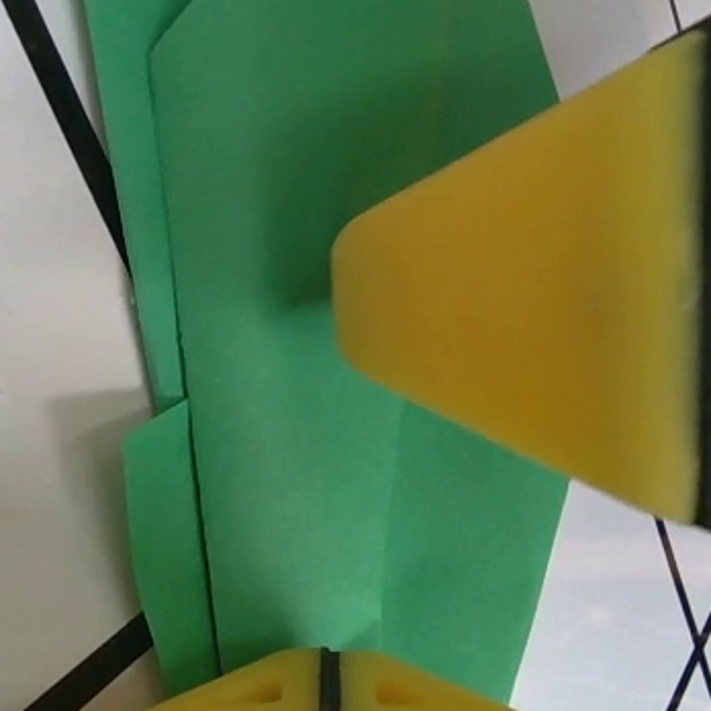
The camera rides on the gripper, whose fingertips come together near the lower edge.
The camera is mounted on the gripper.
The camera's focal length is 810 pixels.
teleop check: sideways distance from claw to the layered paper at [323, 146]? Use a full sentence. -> The TCP must translate sideways to align with the layered paper at [323, 146], by 1 millimetre to the left.
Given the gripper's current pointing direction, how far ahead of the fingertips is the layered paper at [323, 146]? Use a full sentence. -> In the pointing direction, the distance still to close between the jaws and the layered paper at [323, 146] is 35 millimetres.
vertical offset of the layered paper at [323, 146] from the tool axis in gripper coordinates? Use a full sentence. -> The gripper's vertical error to the layered paper at [323, 146], expressed in its own frame, is 55 millimetres up.
